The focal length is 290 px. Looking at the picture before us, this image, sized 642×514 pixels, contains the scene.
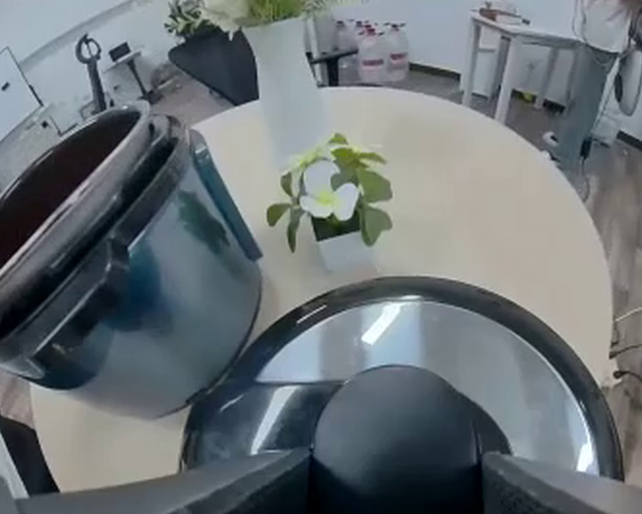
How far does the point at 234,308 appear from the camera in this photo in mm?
269

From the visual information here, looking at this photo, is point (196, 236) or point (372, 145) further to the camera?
point (372, 145)

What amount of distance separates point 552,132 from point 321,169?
8.061ft

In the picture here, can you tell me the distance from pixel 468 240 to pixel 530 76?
292.8cm

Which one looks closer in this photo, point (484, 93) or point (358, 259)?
point (358, 259)

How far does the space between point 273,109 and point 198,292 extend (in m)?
0.298

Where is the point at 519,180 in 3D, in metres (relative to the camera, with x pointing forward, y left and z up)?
(0.419, -0.322, 0.143)

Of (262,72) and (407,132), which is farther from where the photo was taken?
(407,132)

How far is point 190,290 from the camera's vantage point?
0.730 feet

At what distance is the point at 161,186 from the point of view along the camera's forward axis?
0.194 meters

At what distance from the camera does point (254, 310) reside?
0.302 meters

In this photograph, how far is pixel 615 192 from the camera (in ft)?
4.435

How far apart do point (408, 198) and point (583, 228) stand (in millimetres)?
273

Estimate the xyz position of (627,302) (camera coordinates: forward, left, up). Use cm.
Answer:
(88.5, -141.8, -14.8)

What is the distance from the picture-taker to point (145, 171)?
0.636 feet

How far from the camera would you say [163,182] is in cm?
19.5

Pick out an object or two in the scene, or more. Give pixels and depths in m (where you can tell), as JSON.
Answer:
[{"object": "desk", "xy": [490, 188], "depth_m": 0.415}, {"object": "pot", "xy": [103, 275]}, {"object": "shiny lid", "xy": [414, 327]}]

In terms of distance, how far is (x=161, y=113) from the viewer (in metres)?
3.681
